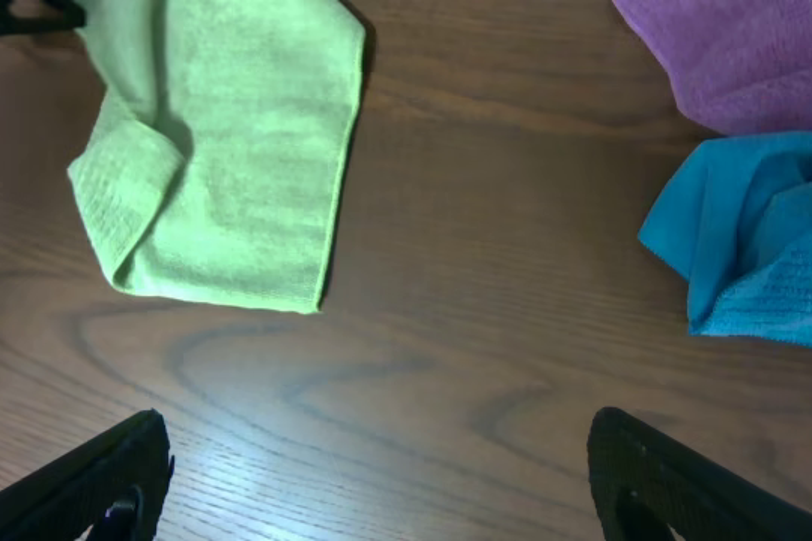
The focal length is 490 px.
Could you work out how far sideways the hand must move to line up with the blue cloth at pixel (752,220) (centimeters)? Count right as positive.
=> +22.5
To get my fingers lined up with the light green cloth at pixel (206,172), which way and how far do I move sideways (centimeters)? Use signs: + is right.
=> -13.7
The light green cloth at pixel (206,172): how far in front of the fingers, along the direction the hand points (centimeters)?
=> 32.1
Teleop check — nudging the hand 10cm forward, would it still be short of the blue cloth at pixel (752,220)? Yes or no?
=> yes
